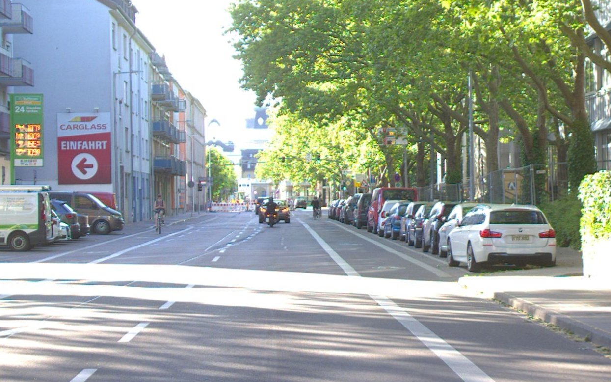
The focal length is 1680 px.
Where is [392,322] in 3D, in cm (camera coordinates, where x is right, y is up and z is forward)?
(104, -156, 2003)

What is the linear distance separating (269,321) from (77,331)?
2.68 meters

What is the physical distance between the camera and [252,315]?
20830 millimetres

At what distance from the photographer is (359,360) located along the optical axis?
15361mm

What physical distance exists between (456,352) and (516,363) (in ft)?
3.91

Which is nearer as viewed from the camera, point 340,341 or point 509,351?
point 509,351

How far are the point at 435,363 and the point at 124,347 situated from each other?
322 centimetres

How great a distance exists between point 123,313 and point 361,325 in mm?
3199

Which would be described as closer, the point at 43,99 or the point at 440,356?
the point at 440,356

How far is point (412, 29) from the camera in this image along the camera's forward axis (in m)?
51.7

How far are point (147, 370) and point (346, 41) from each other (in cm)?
5879

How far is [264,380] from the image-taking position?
1349 centimetres

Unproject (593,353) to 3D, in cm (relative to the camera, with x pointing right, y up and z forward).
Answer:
(275, -154, 1595)

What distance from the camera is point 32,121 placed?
78356 mm

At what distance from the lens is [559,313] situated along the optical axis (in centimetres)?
2121

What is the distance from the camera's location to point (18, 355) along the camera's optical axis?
15567mm

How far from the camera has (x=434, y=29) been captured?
51.3 meters

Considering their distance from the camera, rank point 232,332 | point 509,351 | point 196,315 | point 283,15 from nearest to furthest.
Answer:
point 509,351, point 232,332, point 196,315, point 283,15

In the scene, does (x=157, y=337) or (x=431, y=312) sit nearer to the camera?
(x=157, y=337)

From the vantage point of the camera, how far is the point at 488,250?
36.0 m

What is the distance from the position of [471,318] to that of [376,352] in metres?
4.63

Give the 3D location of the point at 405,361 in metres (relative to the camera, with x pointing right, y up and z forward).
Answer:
(0.90, -1.53, 15.17)

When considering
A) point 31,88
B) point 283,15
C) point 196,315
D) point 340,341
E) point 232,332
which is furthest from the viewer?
point 31,88
